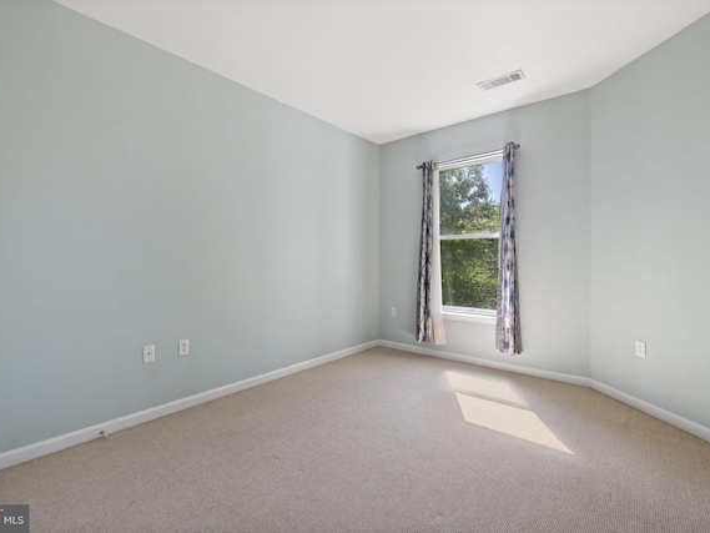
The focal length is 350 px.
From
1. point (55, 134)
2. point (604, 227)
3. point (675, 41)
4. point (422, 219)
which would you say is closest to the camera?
point (55, 134)

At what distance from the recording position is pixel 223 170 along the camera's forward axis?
2.79 metres

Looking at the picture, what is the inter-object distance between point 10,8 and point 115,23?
1.66 ft

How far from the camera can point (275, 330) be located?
10.6 feet

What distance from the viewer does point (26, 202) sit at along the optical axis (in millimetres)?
1853

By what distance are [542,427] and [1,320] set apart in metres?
3.28

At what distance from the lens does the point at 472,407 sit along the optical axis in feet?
8.87

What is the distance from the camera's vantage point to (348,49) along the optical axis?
247cm

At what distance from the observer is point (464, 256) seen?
3.97 meters

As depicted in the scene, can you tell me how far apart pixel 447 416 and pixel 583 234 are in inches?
79.2

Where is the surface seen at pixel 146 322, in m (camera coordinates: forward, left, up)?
(2.34, 1.44, -0.39)

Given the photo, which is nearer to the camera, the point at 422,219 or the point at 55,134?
the point at 55,134

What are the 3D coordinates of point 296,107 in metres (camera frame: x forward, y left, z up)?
(3.40, 0.58, 1.55)

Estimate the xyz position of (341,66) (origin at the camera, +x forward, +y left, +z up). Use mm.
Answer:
(2696, 112, 1541)

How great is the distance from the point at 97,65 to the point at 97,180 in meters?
0.72

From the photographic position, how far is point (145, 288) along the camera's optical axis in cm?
233

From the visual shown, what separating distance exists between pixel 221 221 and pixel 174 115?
823 mm

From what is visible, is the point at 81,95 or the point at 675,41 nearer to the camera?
the point at 81,95

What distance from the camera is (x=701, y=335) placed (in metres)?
2.33

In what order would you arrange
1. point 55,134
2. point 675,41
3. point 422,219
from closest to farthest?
point 55,134
point 675,41
point 422,219

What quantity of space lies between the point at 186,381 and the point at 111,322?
0.70m

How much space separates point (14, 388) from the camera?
183 centimetres
